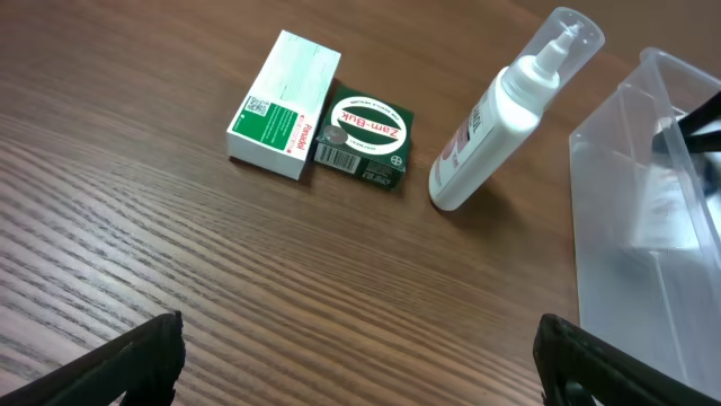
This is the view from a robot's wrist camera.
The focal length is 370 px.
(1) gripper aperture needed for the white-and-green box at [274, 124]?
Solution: 4.9 cm
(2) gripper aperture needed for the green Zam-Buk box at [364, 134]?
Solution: 6.2 cm
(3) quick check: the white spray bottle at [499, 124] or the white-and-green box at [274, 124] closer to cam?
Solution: The white spray bottle
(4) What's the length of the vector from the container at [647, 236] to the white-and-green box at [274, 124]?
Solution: 24.8 cm
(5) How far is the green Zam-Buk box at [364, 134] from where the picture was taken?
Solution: 25.7 cm
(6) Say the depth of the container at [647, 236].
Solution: 22.9 cm
